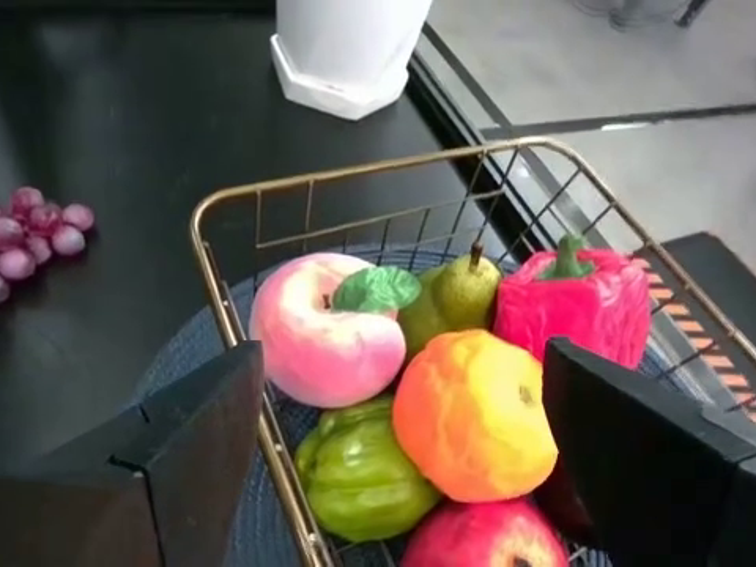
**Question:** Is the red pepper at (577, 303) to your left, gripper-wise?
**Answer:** Nope.

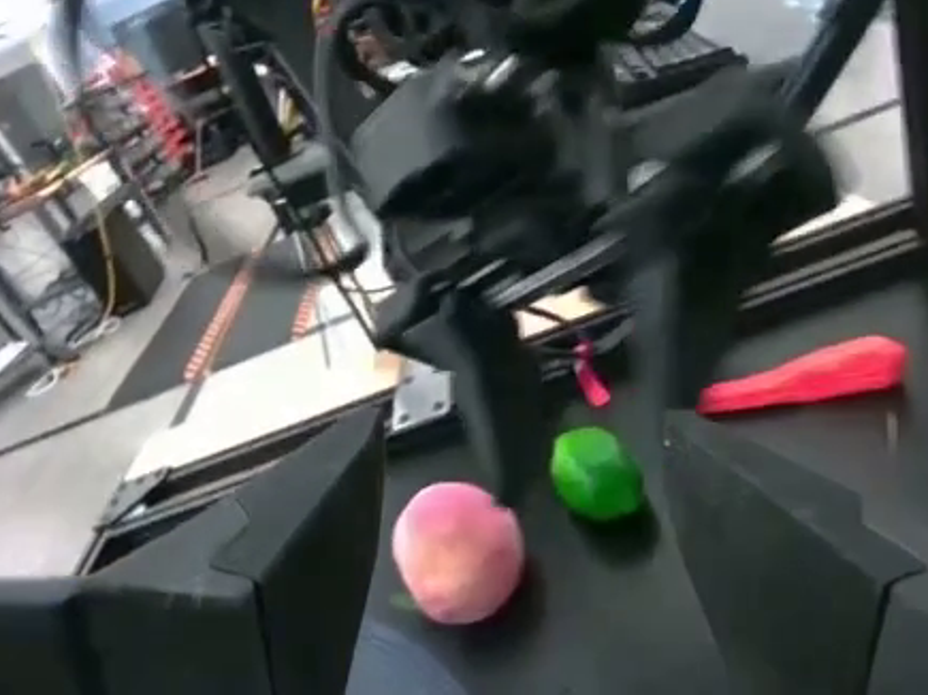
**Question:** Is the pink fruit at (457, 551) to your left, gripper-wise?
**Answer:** Yep.

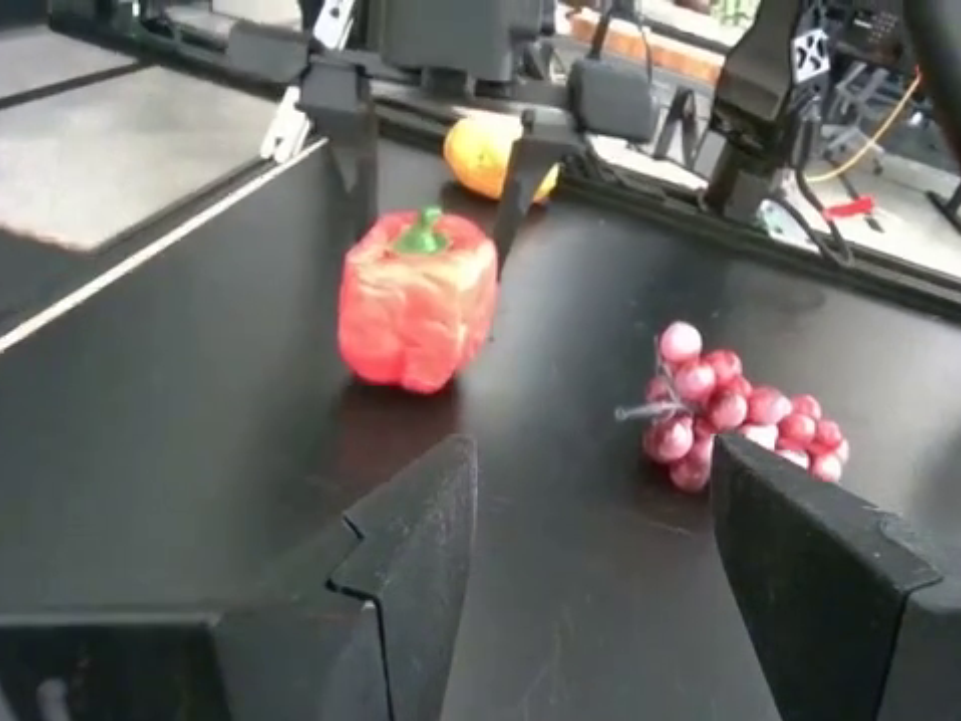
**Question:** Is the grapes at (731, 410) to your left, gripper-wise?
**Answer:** Nope.

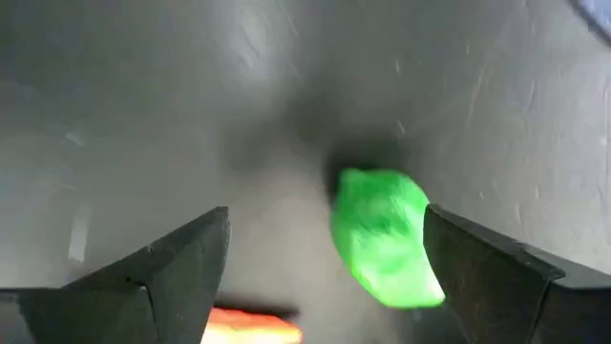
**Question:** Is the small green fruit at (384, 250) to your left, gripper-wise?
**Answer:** Nope.

